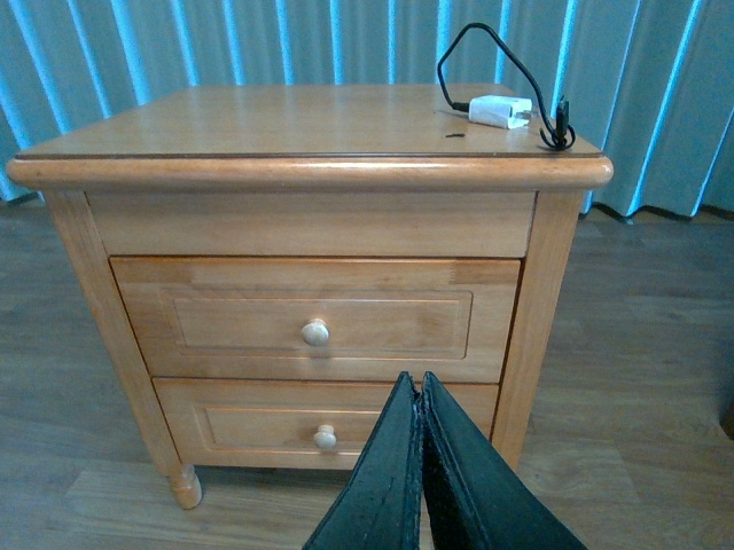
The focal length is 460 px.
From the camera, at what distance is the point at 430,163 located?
0.345 m

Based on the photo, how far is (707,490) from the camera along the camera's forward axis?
0.647 meters

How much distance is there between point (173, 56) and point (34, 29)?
36.6cm

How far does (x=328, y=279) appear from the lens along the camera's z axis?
0.411 metres

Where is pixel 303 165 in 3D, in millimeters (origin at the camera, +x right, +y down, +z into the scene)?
(-49, -88, 349)

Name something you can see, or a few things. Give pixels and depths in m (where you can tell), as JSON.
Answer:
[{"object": "looping black cable", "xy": [512, 57]}, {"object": "small white plug", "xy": [501, 111], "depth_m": 0.412}, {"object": "honey-brown wooden nightstand", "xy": [310, 172], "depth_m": 0.349}]

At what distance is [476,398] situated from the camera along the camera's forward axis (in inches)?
19.08

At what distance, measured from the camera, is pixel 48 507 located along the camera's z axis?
634 millimetres

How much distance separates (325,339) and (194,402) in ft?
0.613

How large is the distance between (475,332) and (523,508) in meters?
0.384

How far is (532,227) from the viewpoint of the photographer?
0.377 metres

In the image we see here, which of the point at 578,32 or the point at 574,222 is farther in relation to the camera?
the point at 578,32

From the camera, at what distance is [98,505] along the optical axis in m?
0.634

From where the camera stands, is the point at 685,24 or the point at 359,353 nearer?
the point at 359,353

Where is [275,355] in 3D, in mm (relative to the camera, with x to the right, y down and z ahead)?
(-93, 76, 462)

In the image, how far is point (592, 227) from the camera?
1385 mm

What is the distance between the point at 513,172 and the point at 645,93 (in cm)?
121.1
